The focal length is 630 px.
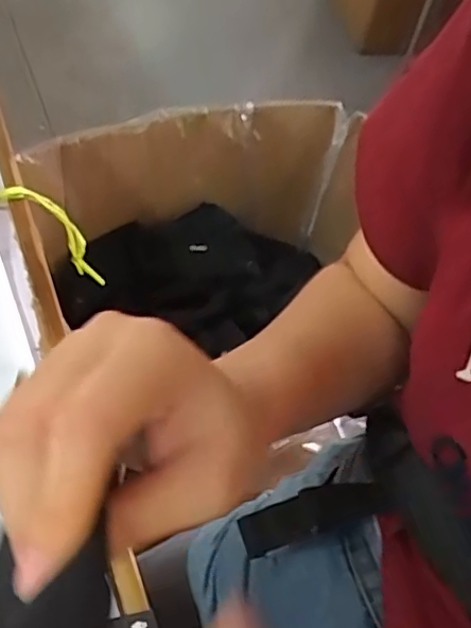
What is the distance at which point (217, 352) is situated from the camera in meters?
1.004

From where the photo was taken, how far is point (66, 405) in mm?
157

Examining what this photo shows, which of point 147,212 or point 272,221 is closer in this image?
point 147,212

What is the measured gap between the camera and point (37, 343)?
0.508m

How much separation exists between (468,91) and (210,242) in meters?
0.812

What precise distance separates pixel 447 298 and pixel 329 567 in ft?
0.482

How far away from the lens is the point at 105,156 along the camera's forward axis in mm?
1027

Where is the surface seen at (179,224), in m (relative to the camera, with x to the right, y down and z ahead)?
(-0.099, -0.136, 1.114)

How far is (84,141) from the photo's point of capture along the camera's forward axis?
99.4 cm

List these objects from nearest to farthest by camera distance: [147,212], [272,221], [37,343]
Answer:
[37,343] < [147,212] < [272,221]

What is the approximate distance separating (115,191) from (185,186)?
12.8cm

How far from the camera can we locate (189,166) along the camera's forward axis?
112.6cm

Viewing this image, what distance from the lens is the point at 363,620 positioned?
0.303 m

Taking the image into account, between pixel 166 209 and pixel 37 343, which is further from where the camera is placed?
pixel 166 209

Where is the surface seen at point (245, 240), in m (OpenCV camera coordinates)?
(0.009, -0.106, 1.101)

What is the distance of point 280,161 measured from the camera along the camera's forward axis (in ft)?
3.936

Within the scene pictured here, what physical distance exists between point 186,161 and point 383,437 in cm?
82.6

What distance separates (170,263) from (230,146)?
0.218m

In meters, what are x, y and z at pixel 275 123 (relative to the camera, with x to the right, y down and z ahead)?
(0.053, -0.291, 1.170)

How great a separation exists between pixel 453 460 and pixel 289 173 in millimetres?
992

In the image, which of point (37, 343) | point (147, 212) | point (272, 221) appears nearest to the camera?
point (37, 343)

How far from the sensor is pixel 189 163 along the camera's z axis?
3.693ft
